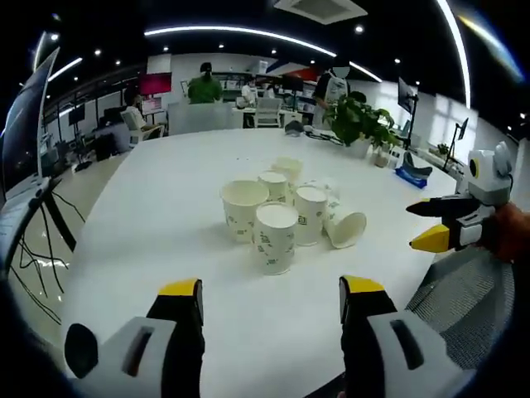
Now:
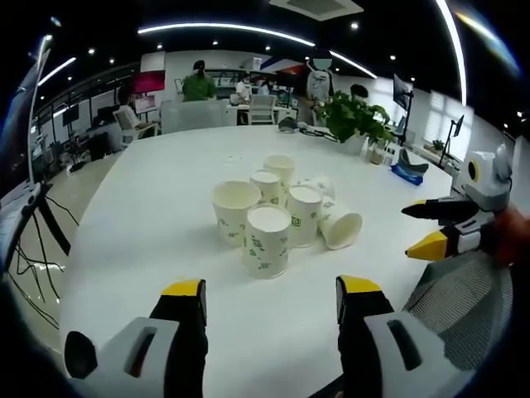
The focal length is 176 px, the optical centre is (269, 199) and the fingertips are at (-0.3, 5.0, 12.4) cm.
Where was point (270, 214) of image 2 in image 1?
[278, 211]
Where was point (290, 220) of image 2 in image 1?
[297, 217]
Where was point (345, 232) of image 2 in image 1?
[350, 231]
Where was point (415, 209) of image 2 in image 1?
[419, 207]
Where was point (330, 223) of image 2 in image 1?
[334, 222]
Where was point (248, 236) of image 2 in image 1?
[257, 232]
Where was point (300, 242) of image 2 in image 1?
[305, 241]
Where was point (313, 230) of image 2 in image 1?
[318, 229]
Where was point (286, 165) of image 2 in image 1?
[292, 166]
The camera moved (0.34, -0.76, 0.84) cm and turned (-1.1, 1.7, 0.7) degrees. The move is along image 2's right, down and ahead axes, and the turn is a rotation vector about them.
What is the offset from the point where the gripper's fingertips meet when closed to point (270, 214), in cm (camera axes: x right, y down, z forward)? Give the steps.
Match in image 1: (278, 211)
Lens distortion: small
With the camera's turn undone = (278, 211) rotated by (1.1, -1.7, -0.7) degrees = (273, 208)
Parallax in y = 208 - 214 = -6 px, too small to triangulate
Estimated depth ≈ 21.6 cm
Right of the camera = (x - centre x) * depth / focal length = (270 - 269) * 21.6 / 176 = 0.1 cm
Down from the camera = (y - centre y) * depth / focal length = (214 - 199) * 21.6 / 176 = 1.8 cm
Offset = (right, down, depth) - fingertips = (0.1, 1.8, 21.6) - (-0.3, 5.0, 12.4) = (0.4, -3.2, 9.2) cm
Between the fingers? no
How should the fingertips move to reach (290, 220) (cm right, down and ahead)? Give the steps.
Match in image 1: (297, 217)
Lens distortion: small
With the camera's turn undone = (297, 217) rotated by (1.1, -1.7, -0.7) degrees = (292, 213)
Parallax in y = 213 - 220 = -7 px, too small to triangulate
Estimated depth ≈ 21.0 cm
Right of the camera = (x - centre x) * depth / focal length = (290 - 269) * 21.0 / 176 = 2.5 cm
Down from the camera = (y - centre y) * depth / focal length = (220 - 199) * 21.0 / 176 = 2.5 cm
Offset = (right, down, depth) - fingertips = (2.5, 2.5, 21.0) - (-0.3, 5.0, 12.4) = (2.8, -2.5, 8.6) cm
Between the fingers? no
